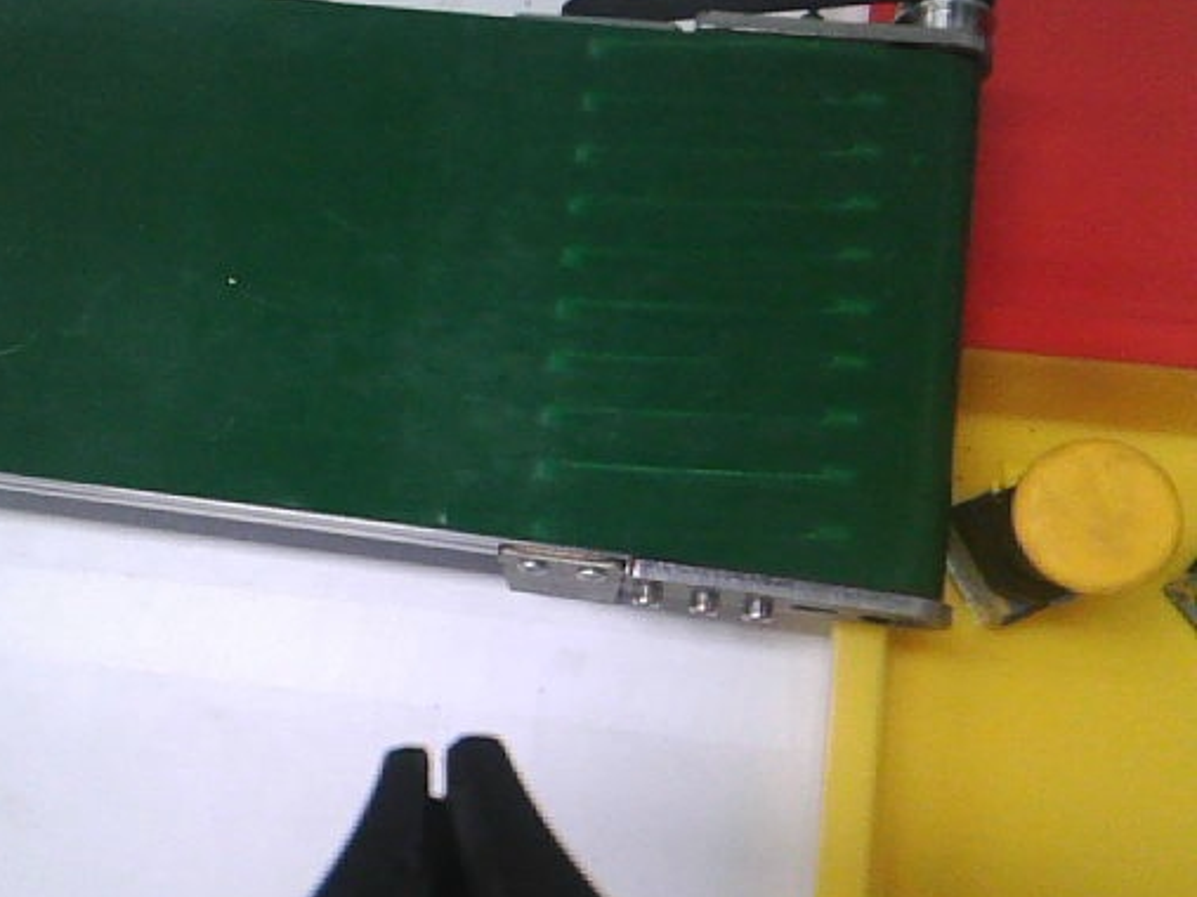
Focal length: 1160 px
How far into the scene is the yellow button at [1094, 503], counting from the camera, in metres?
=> 0.28 m
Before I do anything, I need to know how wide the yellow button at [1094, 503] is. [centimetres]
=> 4 cm
